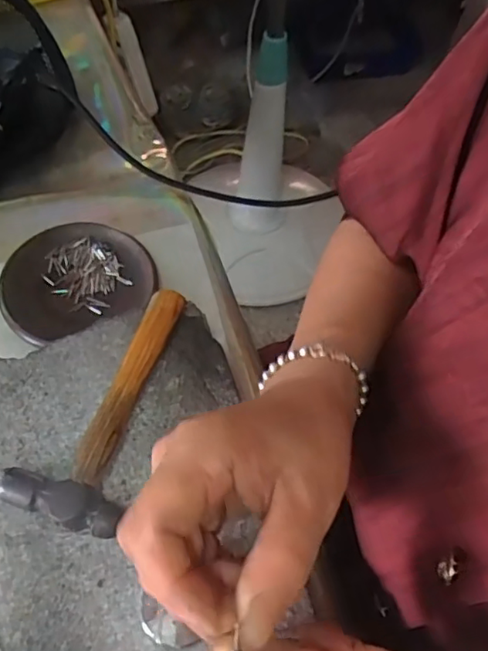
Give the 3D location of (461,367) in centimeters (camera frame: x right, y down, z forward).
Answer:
(8.7, 1.9, 25.2)

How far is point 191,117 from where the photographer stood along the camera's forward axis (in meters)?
1.283

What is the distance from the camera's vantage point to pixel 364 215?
14.17 inches

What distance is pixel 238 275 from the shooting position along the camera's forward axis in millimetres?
1119

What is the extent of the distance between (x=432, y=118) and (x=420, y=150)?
16 millimetres

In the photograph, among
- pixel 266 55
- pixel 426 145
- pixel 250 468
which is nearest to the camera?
pixel 250 468

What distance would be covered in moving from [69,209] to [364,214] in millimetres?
251

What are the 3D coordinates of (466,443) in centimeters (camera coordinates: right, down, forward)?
(8.9, 5.0, 24.7)

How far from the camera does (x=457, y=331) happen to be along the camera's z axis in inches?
10.03

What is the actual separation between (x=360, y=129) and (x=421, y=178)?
1200 millimetres

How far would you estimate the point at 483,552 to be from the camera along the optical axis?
0.794ft

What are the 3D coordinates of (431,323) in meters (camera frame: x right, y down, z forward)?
(0.078, 0.001, 0.265)

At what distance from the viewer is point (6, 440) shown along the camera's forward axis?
30.3 centimetres

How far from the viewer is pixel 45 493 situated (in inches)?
10.70

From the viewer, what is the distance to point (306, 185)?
4.349 ft

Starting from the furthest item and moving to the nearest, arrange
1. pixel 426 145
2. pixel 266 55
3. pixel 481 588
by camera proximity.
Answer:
pixel 266 55, pixel 426 145, pixel 481 588

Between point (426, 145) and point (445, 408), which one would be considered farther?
point (426, 145)

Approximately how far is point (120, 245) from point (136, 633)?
11.17 inches

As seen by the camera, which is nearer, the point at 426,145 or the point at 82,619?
the point at 82,619

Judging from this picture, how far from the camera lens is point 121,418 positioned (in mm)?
305

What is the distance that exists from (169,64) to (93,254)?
3.999ft

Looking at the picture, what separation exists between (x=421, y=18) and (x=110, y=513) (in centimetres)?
160.6

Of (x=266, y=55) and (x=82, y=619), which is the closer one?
(x=82, y=619)
